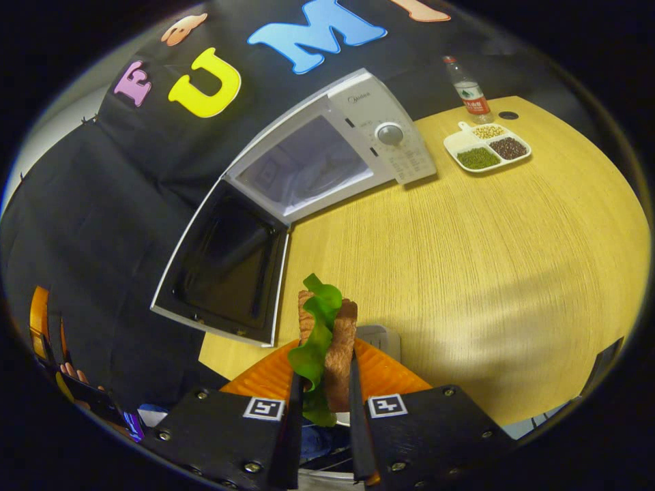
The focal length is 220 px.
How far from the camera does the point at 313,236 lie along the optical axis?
48.3 centimetres

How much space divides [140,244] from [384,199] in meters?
1.456

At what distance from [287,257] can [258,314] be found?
0.183 metres

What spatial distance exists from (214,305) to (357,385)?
0.900 feet

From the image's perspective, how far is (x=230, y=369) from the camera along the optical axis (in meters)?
0.387

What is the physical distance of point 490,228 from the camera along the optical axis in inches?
9.80

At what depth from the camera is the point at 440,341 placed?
0.214 metres

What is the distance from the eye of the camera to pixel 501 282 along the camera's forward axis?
203 millimetres

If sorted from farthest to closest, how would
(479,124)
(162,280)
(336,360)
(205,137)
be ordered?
(205,137) → (479,124) → (162,280) → (336,360)

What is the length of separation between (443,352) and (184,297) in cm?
34.1

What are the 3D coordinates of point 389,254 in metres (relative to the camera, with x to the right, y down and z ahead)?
(0.099, 0.015, 0.336)

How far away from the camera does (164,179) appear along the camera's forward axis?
0.818 meters

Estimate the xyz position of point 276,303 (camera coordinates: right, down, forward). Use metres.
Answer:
(-0.098, 0.127, 0.402)

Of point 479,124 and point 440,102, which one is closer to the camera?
point 479,124

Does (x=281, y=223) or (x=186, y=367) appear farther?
(x=186, y=367)

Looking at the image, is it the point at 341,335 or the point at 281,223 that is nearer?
the point at 341,335

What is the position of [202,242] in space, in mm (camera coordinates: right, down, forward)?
(-202, -7, 314)

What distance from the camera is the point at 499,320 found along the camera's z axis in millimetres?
181

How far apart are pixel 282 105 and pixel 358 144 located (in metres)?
0.432

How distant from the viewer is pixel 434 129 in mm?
450

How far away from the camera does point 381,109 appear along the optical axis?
0.265 meters

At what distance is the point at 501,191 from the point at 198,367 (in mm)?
1427

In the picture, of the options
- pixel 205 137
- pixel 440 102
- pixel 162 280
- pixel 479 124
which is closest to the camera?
pixel 162 280
